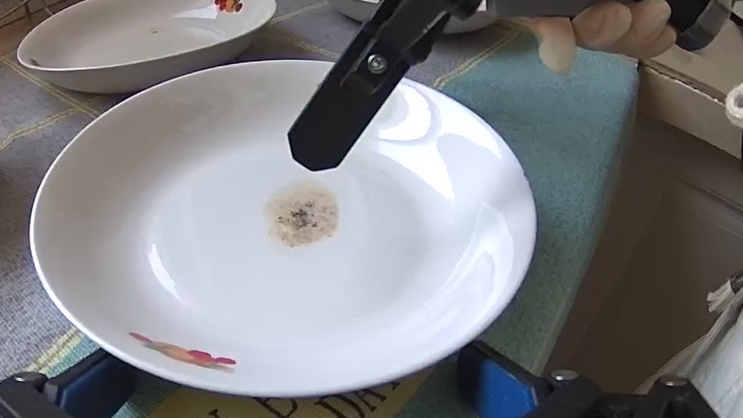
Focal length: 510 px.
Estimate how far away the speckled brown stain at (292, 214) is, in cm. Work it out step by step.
True span ≈ 2.8 cm
Edges: (265, 217), (338, 210)
Span in pixels = √((338 - 265)² + (217 - 210)²) = 73 px
Distance from the camera = focal length · true span / span in pixels = 510 · 2.8 / 73 = 19.6 cm
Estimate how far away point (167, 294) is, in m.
0.17
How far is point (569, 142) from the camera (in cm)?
25.3
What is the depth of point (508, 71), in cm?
31.5
